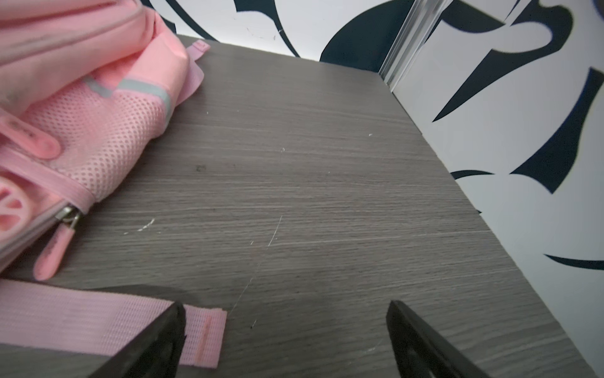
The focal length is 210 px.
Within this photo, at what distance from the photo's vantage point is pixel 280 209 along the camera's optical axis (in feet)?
0.588

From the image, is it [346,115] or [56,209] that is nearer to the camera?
[56,209]

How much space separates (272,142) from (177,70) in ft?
0.333

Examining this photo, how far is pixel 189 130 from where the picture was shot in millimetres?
209

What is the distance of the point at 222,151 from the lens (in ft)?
0.662

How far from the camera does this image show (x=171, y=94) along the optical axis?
0.170 metres

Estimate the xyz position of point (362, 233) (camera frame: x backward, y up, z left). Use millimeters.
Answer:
(-185, -36, -62)

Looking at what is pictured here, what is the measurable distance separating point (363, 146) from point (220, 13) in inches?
12.24

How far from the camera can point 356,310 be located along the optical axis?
0.477 feet

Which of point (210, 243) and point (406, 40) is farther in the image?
point (406, 40)

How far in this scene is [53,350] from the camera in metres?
0.105

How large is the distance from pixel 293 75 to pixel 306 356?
33.3cm

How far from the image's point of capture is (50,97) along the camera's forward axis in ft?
0.442

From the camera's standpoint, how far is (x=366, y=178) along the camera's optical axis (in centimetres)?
22.8

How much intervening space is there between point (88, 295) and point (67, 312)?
0.010 m

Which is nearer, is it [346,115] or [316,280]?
[316,280]

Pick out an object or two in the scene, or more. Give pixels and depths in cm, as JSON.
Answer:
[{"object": "flat pink strap", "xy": [97, 317], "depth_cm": 11.5}]

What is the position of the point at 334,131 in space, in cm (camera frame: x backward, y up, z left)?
(-26.7, 6.8, -5.4)
